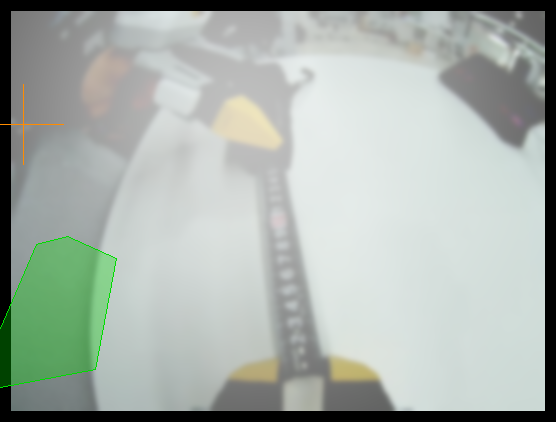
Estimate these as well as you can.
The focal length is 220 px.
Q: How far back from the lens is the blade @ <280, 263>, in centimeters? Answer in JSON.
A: {"value_cm": 12.7}
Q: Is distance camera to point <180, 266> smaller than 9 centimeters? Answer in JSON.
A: {"value": false}
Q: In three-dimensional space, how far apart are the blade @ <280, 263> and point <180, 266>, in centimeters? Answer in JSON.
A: {"value_cm": 8.5}
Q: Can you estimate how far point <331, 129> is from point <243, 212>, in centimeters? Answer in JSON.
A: {"value_cm": 13.1}
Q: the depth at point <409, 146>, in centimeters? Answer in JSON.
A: {"value_cm": 20.5}
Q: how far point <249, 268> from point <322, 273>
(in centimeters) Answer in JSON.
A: {"value_cm": 5.1}
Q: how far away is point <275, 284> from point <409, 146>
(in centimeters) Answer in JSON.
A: {"value_cm": 19.9}
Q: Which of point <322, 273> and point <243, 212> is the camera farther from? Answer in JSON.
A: {"value": "point <243, 212>"}
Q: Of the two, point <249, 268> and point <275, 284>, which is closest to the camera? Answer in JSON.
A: {"value": "point <275, 284>"}
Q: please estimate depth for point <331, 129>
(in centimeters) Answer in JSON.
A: {"value_cm": 22.8}
